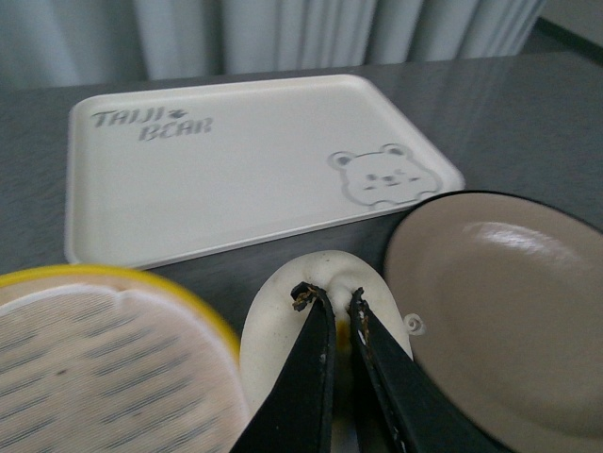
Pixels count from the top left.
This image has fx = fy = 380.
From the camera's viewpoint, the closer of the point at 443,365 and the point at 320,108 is the point at 443,365.
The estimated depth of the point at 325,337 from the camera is 8 cm.
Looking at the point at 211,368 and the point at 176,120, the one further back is the point at 176,120.
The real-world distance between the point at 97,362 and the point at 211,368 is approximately 7 cm.
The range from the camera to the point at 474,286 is 30 cm.
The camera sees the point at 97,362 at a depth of 22 cm.
